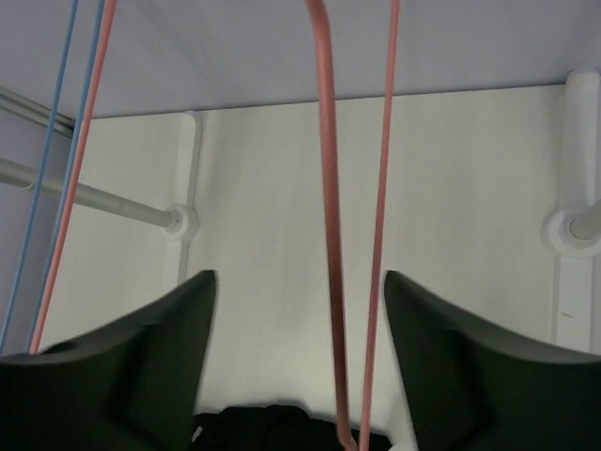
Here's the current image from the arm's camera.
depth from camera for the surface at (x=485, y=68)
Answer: 434 millimetres
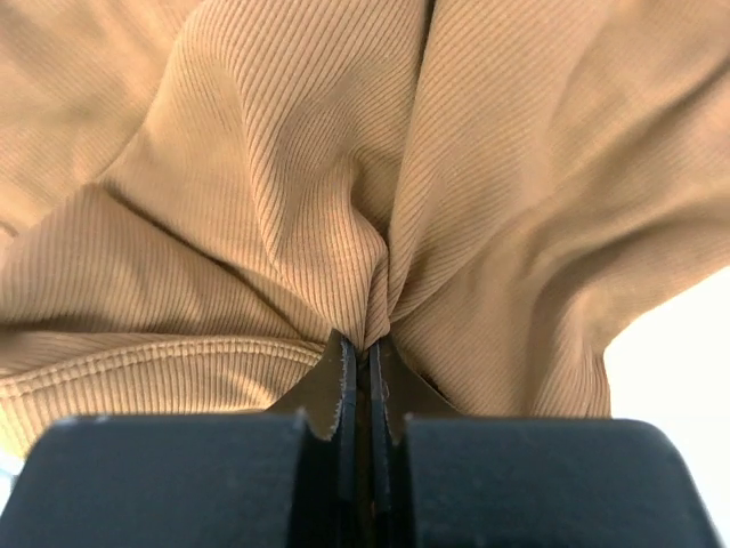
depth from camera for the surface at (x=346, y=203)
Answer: 122 millimetres
